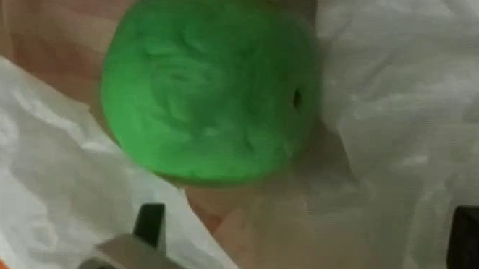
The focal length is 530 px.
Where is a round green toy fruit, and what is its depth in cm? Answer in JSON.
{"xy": [211, 63], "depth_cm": 16.1}
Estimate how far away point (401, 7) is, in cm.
19.3
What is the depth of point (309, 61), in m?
0.186
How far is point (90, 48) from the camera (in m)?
0.276
